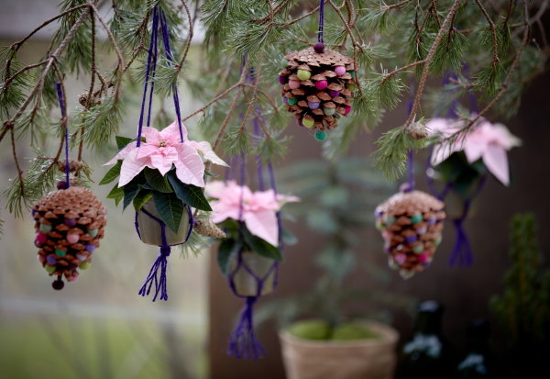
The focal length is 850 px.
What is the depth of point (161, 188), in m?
0.961
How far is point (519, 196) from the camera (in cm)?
187.9
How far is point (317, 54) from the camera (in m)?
0.955
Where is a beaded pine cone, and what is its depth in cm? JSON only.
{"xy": [68, 231], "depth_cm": 97.2}
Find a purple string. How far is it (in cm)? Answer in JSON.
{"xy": [65, 132], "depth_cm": 98.7}
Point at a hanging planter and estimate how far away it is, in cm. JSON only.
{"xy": [160, 172], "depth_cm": 94.4}
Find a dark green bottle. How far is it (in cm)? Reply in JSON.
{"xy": [476, 352], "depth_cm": 156.7}
